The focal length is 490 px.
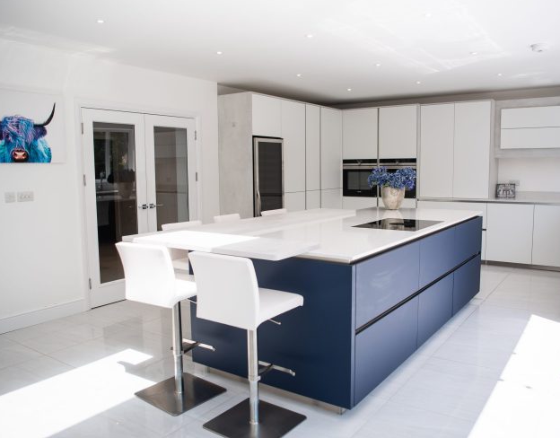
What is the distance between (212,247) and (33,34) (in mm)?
2723

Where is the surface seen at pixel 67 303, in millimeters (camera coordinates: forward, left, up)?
(4853, 2086, -833)

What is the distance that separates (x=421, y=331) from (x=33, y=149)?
12.1ft

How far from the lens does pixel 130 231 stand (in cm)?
543

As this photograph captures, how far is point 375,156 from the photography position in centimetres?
782

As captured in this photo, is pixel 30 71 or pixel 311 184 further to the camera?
pixel 311 184

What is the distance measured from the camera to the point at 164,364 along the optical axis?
11.6ft

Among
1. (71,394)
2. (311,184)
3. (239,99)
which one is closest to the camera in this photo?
(71,394)

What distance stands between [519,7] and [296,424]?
3.16 m

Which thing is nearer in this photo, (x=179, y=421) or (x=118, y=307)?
(x=179, y=421)

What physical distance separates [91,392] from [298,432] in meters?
1.40

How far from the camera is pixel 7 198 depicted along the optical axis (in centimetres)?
435

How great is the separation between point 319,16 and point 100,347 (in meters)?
3.07

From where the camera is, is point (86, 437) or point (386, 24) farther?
point (386, 24)

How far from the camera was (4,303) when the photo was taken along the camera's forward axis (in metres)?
4.38

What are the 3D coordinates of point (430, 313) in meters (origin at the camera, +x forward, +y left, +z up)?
(3.82, -1.17, -0.73)

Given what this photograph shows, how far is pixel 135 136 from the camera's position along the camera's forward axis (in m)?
5.38

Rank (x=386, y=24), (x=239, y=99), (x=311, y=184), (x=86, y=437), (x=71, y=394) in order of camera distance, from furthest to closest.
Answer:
(x=311, y=184)
(x=239, y=99)
(x=386, y=24)
(x=71, y=394)
(x=86, y=437)

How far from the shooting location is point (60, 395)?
3.11 m

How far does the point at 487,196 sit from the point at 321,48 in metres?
3.72

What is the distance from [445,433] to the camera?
2591mm

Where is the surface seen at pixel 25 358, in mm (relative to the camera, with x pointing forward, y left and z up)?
(3728, 1920, -1053)

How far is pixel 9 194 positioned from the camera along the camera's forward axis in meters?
4.36
